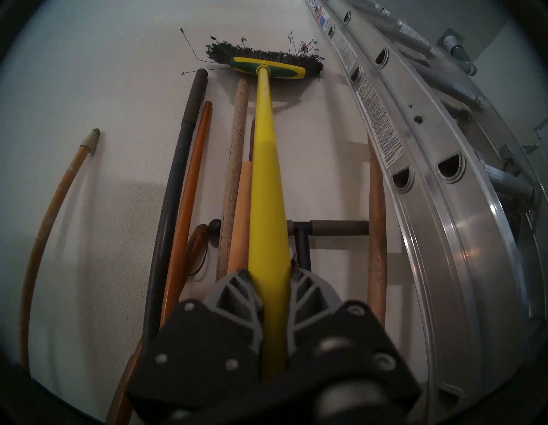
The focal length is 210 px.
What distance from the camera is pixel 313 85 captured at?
686 millimetres

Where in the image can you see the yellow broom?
(265, 177)

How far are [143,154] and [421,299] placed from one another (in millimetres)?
614

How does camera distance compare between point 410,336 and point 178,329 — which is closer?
point 178,329

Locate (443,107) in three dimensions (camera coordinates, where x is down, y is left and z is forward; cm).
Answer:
(-14.2, -24.4, 25.1)

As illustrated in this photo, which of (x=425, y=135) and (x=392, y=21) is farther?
(x=392, y=21)

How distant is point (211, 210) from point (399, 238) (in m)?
0.494

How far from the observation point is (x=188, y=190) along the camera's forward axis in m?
0.385

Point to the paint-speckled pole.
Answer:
[45,225]

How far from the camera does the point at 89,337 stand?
0.322m

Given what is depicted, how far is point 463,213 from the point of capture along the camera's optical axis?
22.1cm

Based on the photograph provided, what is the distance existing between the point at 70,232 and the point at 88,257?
0.244ft

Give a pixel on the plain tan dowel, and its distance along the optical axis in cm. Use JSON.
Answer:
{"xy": [241, 213], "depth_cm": 36.7}

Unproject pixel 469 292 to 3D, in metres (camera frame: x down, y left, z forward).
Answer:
(0.095, -0.223, 0.189)

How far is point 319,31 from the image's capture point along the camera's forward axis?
0.846 m

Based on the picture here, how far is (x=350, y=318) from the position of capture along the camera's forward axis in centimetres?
7.0

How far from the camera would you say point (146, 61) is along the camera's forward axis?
586 millimetres

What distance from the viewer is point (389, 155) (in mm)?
338

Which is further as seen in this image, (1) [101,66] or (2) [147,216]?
(1) [101,66]

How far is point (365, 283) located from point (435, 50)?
2.718 ft
